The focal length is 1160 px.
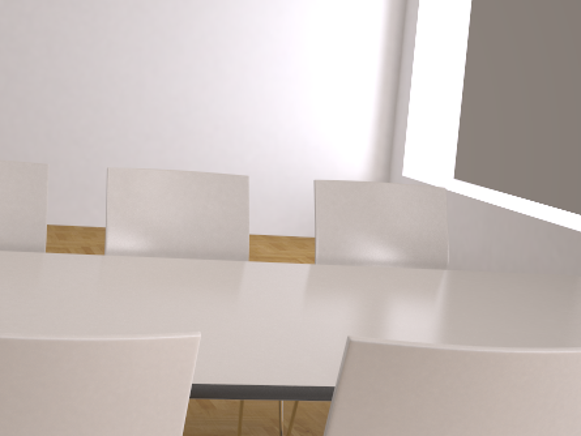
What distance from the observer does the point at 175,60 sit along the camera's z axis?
8.11m

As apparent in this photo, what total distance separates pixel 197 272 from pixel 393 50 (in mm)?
5700

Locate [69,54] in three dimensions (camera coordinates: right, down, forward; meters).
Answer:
(-1.52, -1.13, 7.87)

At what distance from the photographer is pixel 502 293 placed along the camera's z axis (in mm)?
3352

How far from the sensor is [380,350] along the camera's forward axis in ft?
5.82

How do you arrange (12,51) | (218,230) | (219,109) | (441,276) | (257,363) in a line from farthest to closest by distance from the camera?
(219,109), (12,51), (218,230), (441,276), (257,363)

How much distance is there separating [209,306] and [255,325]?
186mm

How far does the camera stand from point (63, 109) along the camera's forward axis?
7919 mm

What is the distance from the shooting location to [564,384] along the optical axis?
189 centimetres

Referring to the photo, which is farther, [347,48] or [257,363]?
[347,48]

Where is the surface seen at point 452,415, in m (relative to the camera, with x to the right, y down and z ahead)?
(0.24, 0.30, 1.85)

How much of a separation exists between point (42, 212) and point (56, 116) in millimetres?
4476

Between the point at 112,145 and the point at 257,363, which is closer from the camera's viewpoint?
the point at 257,363

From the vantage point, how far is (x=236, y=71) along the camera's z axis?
8269 millimetres

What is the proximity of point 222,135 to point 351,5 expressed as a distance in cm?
134

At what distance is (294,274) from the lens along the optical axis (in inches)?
130

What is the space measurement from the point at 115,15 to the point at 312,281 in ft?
16.8

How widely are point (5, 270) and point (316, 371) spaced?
100 centimetres

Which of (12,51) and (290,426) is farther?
(12,51)

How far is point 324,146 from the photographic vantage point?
28.1 feet

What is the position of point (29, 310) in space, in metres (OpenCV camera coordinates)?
(-0.58, 0.21, 2.56)

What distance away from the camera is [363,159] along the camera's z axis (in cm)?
868

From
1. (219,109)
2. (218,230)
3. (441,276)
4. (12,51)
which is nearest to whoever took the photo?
(441,276)
